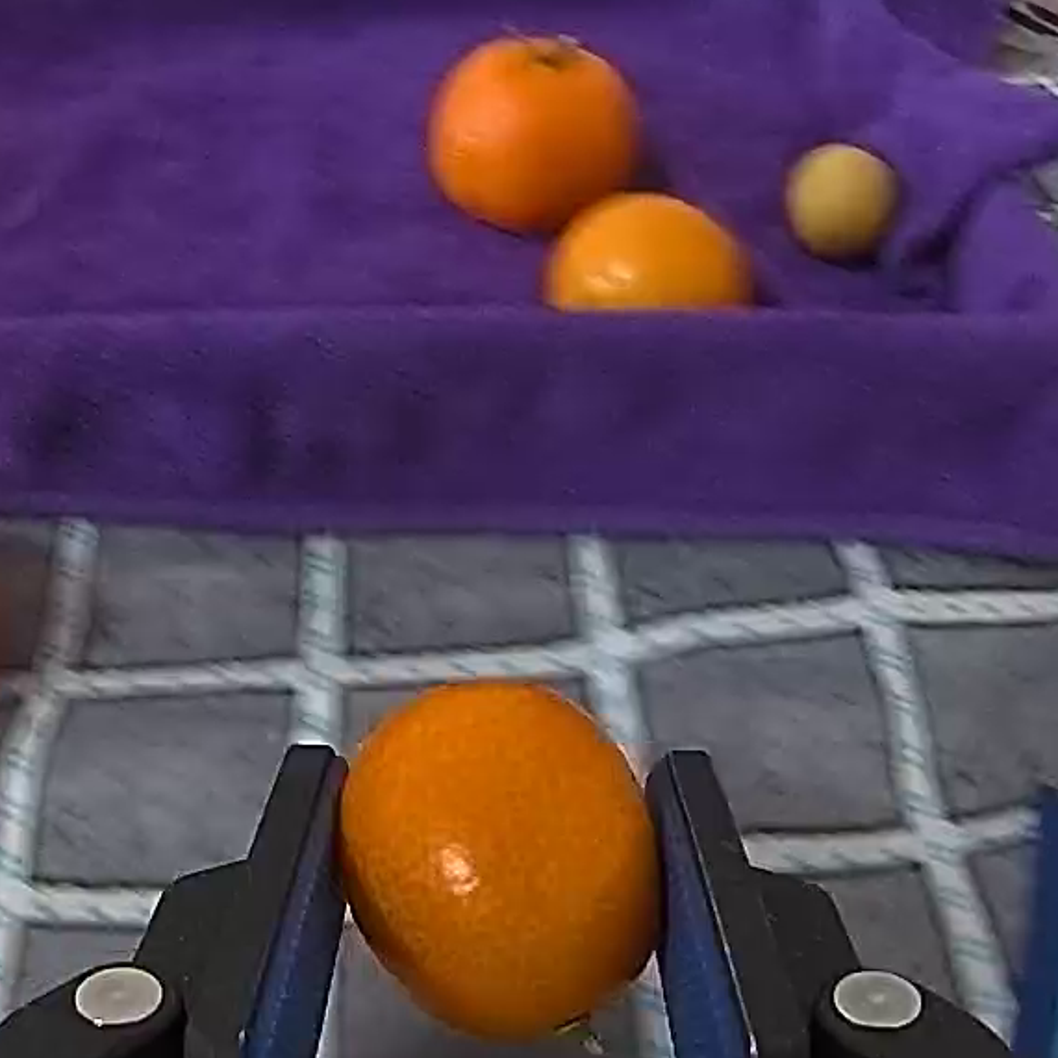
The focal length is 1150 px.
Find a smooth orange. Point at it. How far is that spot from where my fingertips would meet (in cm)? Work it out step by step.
Where the fingertips would meet: at (507, 809), depth ≈ 12.9 cm
Smooth orange: at (532, 130), depth ≈ 21.7 cm
Ahead = object depth - fingertip depth = 21.7 - 12.9 = 8.8 cm
Right of the fingertips ≈ 0.6 cm
Down from the fingertips ≈ -10.8 cm
Straight-line distance = √(ahead² + right² + down²) = √(8.8² + 0.6² + (-10.8)²) = 13.9 cm
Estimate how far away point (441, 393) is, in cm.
16.5
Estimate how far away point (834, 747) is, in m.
0.15
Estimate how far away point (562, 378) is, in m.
0.16
